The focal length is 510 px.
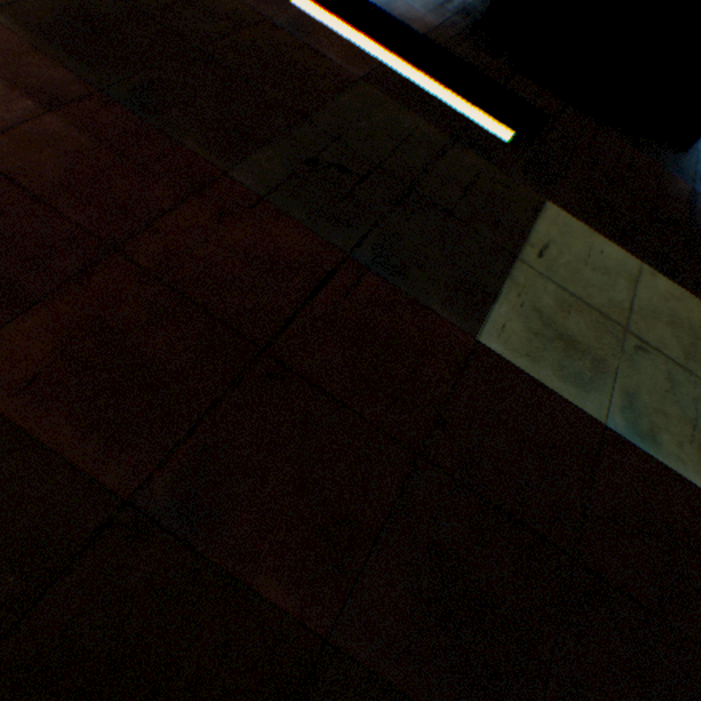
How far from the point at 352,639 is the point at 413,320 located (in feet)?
9.09

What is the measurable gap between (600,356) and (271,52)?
5.52 metres

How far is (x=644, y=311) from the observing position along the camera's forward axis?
620cm

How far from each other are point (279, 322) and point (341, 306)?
64cm

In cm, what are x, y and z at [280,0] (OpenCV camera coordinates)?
(-100, -504, 754)

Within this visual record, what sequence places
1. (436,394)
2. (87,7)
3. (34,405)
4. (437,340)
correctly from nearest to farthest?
(34,405)
(436,394)
(437,340)
(87,7)

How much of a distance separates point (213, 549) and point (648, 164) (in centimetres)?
904

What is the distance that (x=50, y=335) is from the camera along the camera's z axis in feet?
12.1

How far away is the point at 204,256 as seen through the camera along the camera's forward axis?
178 inches

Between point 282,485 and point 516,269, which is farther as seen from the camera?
point 516,269

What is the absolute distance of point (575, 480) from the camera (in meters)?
4.46

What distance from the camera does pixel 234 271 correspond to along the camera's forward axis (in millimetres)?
4539

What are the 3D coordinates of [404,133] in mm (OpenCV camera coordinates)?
(695, -2779, 6653)

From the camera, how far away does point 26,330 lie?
12.0 ft

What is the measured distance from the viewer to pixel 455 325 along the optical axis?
5041 millimetres

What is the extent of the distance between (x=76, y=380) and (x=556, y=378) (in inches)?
167

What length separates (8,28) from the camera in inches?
211

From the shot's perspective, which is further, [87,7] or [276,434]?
[87,7]

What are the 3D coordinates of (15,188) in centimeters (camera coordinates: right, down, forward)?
(-276, -133, 429)

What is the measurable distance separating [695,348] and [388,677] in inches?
210

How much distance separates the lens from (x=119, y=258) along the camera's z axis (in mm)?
4236

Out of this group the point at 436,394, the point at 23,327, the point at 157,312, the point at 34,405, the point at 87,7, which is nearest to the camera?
the point at 34,405

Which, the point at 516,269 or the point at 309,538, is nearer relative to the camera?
the point at 309,538
